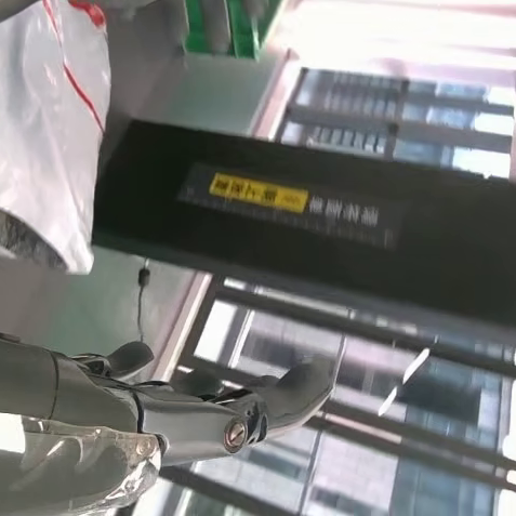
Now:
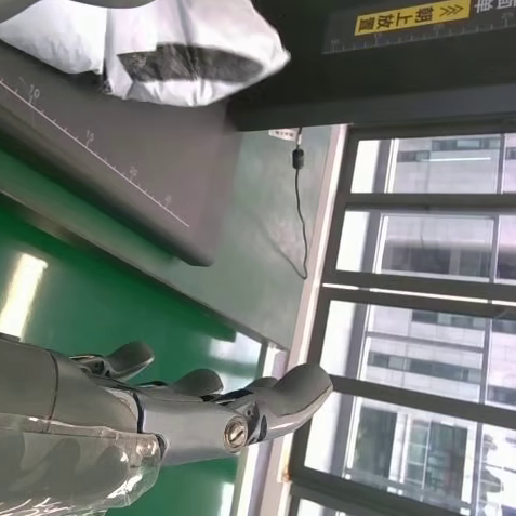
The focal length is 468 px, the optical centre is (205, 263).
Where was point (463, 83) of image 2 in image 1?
[286, 269]
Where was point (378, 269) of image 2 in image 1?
[234, 362]
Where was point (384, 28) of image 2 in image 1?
[234, 195]
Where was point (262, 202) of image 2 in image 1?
[104, 309]
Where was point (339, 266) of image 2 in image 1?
[196, 353]
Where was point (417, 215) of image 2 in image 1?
[279, 318]
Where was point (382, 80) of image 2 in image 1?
[220, 243]
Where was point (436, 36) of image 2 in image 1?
[273, 218]
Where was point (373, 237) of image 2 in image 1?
[236, 331]
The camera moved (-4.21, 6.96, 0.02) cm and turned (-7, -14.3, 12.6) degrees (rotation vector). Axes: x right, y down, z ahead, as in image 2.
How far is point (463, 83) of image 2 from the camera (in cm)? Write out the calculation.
Match in image 1: (286, 269)
Lens distortion: small
Without the rotation = (286, 269) rotated by (7, 14.3, -12.6) degrees = (408, 177)
Shift in y = 177 - 83 = 94 px
Pixels from centre = 177 - 263 = -86 px
Depth = (focal length * move down - pixels from centre * move ahead) / shift = (468 * 6.96 - (-86) * 0.02) / 94 = (3257.28 - (-1.72)) / 94 = 3259 / 94 = 34.7 cm
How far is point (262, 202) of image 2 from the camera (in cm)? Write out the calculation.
Match in image 1: (104, 309)
Lens distortion: small
Without the rotation = (104, 309) rotated by (7, 14.3, -12.6) degrees = (228, 259)
Shift in y = 259 - 202 = 57 px
Pixels from centre = 259 - 263 = -4 px
Depth = (focal length * move down - pixels from centre * move ahead) / shift = (468 * 6.96 - (-4) * 0.02) / 57 = (3257.28 - (-0.08)) / 57 = 3257.36 / 57 = 57.1 cm
